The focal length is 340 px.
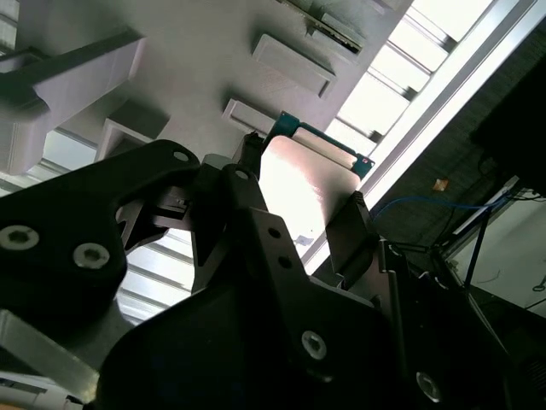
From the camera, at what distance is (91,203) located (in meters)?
0.077

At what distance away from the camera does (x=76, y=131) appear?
0.858 feet

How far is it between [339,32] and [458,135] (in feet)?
3.665

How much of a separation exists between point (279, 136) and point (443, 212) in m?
1.351

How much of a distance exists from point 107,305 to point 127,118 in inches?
7.44

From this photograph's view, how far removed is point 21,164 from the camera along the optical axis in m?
0.121

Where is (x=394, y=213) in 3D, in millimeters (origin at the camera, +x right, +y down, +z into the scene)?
(481, 43, 1321)

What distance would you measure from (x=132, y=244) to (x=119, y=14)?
17.7cm

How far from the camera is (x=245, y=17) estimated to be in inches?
8.46

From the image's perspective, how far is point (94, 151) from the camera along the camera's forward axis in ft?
0.893

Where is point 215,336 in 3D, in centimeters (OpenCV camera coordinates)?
(-1.1, 2.6, 6.5)

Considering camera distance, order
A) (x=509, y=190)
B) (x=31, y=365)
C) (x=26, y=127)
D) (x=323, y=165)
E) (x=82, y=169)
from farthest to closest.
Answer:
(x=509, y=190)
(x=323, y=165)
(x=26, y=127)
(x=82, y=169)
(x=31, y=365)

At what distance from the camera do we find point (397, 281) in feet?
0.328

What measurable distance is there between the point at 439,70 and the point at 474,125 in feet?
3.454

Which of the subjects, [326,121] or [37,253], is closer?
[37,253]

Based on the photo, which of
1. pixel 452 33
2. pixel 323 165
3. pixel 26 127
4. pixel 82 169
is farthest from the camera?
pixel 452 33

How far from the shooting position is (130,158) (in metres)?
0.098

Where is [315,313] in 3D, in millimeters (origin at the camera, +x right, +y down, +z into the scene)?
(9, 24, 73)

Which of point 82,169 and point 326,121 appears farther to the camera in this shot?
point 326,121

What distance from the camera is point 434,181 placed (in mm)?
1239

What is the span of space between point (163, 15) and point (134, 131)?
0.076 m

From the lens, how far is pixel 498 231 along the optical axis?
3.907 feet

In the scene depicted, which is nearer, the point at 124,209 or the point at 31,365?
the point at 31,365
